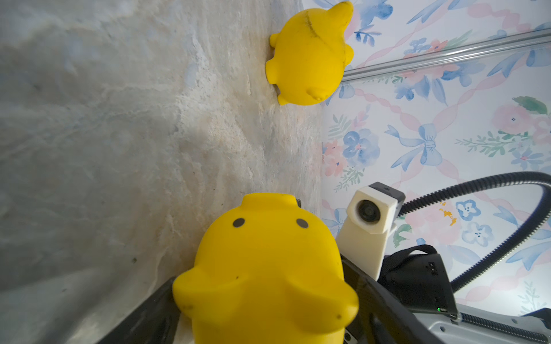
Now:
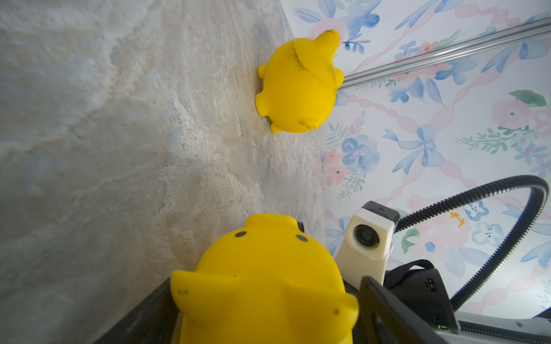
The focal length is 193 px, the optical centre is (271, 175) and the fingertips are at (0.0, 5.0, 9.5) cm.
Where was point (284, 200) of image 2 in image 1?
[285, 173]
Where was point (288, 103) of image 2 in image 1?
[298, 70]
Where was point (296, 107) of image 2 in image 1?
[305, 74]
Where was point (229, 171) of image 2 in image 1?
[236, 124]
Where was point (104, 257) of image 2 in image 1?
[124, 155]
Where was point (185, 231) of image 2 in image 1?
[194, 162]
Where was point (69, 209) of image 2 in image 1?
[98, 97]
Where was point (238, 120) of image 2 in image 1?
[248, 79]
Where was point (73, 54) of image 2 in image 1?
out of view
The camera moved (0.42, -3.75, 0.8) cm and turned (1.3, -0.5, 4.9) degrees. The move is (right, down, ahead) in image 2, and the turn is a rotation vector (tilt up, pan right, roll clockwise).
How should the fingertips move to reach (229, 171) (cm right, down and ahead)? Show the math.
Match in image 1: (236, 124)
Lens distortion: small
With the camera's turn undone = (236, 124) rotated by (-1.3, 0.5, -4.9) degrees = (234, 132)
Disparity in y = 132 - 171 = -39 px
Pixels from centre = 132 - 175 = -43 px
Depth = (focal length · move down - pixels from centre · move ahead) / disparity = (193 · (-3.75) - (-43) · 0.8) / (-39) = (-723.75 - (-34.4)) / (-39) = -689.35 / (-39) = 17.7 cm
Right of the camera = (x - centre x) · depth / focal length = (229 - 271) · 17.7 / 193 = -3.9 cm
Down from the camera = (y - centre y) · depth / focal length = (171 - 175) · 17.7 / 193 = -0.4 cm
From the fingertips = (right, down, depth) - fingertips = (-3.9, -0.4, 17.7) - (0.0, 5.0, 9.5) = (-3.9, -5.4, 8.2) cm
Between the fingers? no
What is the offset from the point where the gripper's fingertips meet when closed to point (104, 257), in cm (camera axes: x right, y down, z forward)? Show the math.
Match in image 1: (124, 155)
Lens distortion: small
With the camera's turn undone = (124, 155) rotated by (-1.3, 0.5, -4.9) degrees = (126, 172)
Disparity in y = 172 - 257 = -85 px
Pixels from centre = 172 - 175 = -3 px
Depth = (focal length · move down - pixels from centre · move ahead) / disparity = (193 · (-3.75) - (-3) · 0.8) / (-85) = (-723.75 - (-2.4)) / (-85) = -721.35 / (-85) = 8.5 cm
Right of the camera ≈ -7.4 cm
Down from the camera ≈ 3.4 cm
From the fingertips = (right, down, depth) - fingertips = (-7.4, 3.4, 8.5) - (0.0, 5.0, 9.5) = (-7.4, -1.6, -1.0) cm
Between the fingers? no
